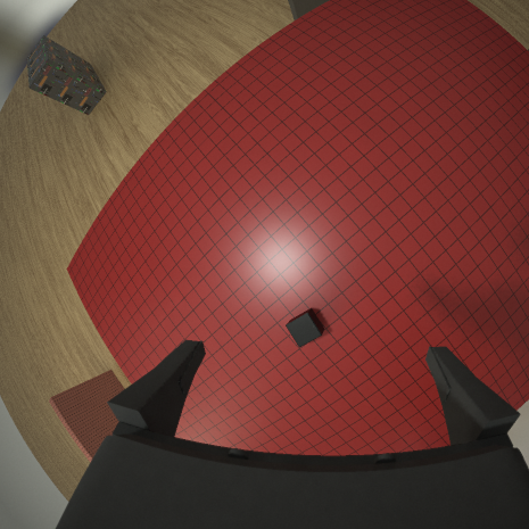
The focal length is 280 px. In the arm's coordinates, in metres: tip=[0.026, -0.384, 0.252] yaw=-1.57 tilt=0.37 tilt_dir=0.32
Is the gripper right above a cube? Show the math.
Cube: at (305, 328)
Spot straight below the gripper: (342, 279)
Error right in the picture: about -0.051 m
Error up in the picture: about -0.070 m
Picture right, in the arm's axes = (cos(yaw), sin(yaw)) = (cos(-1.57), sin(-1.57)) = (0.001, -1.000)
Picture up, in the arm's axes = (-sin(yaw), cos(yaw)) = (1.000, 0.001)
Move = error right * picture right + error up * picture up = -0.051 * (0.001, -1.000) + (-0.070) * (1.000, 0.001) = (-0.070, 0.051) m
Target = tip + move = (0.026, -0.384) + (-0.070, 0.051) = (-0.044, -0.333) m
Distance to move = sqrt((-0.070)^2 + 0.051^2) = 0.087 m
Lined up (within 0.02 m)? 0.087 >= 0.02, so no
